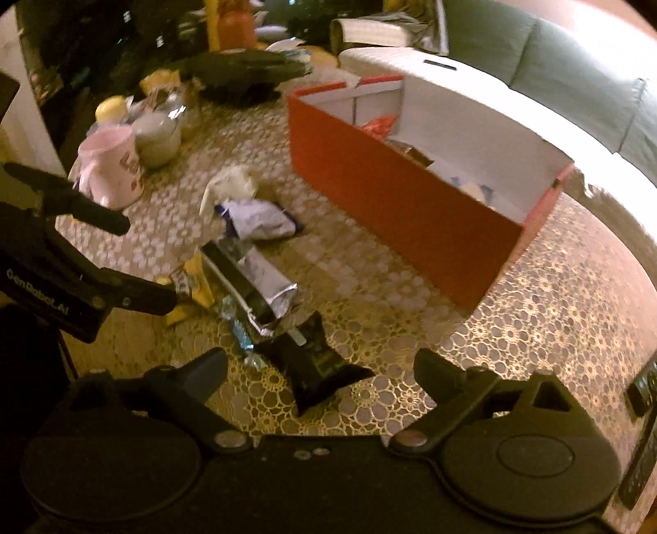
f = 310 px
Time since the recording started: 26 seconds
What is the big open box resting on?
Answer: The box is on the table with the patterned cover.
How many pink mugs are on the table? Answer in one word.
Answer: One
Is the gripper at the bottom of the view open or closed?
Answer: It is open
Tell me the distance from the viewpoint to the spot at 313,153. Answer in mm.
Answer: 314 mm
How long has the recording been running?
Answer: The recording has been running for 26 seconds.
